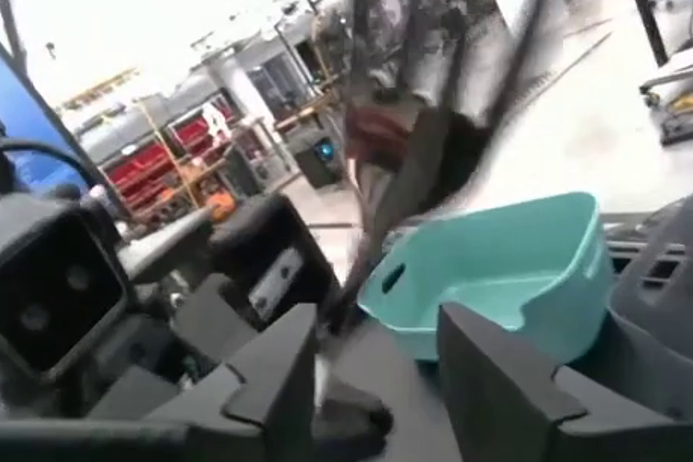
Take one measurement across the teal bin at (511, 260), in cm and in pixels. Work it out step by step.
Real span ≈ 20.3 cm
Opposite edges: (374, 317), (612, 268)
Apparent span = √((612 - 374)² + (317 - 268)²) = 243 px
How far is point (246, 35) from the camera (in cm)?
420.9
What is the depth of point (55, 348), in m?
0.16
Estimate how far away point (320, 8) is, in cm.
427.8
